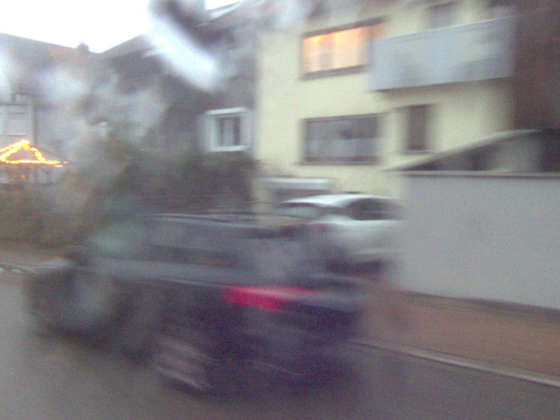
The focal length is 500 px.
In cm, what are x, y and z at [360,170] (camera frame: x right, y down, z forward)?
(226, -108, 1391)

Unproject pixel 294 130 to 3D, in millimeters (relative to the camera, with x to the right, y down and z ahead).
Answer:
(465, -2402, 15576)

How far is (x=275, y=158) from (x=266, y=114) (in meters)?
1.44

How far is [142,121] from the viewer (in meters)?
18.3

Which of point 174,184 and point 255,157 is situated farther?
point 255,157

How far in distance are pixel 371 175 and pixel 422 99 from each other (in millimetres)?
2944

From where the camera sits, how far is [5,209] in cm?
1723

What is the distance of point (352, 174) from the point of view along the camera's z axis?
46.3ft

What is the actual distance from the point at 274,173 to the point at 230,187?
4.91 feet

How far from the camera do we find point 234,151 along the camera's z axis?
57.7 ft

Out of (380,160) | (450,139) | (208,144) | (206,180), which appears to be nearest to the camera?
(450,139)

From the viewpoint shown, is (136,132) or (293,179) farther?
(136,132)

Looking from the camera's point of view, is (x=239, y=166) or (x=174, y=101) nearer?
(x=239, y=166)

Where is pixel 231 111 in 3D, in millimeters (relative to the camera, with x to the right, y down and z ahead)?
(-1655, -3272, 17264)

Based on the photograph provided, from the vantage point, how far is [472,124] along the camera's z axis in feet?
34.5

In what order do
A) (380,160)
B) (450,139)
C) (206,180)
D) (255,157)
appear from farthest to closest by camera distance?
1. (255,157)
2. (206,180)
3. (380,160)
4. (450,139)

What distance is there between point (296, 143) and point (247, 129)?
2.14 meters

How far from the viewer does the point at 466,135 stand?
35.0ft

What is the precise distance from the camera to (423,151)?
11.4m

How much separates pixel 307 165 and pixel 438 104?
499cm

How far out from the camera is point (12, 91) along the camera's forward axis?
3190 cm

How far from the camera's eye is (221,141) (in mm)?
18288

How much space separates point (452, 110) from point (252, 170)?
23.8 ft
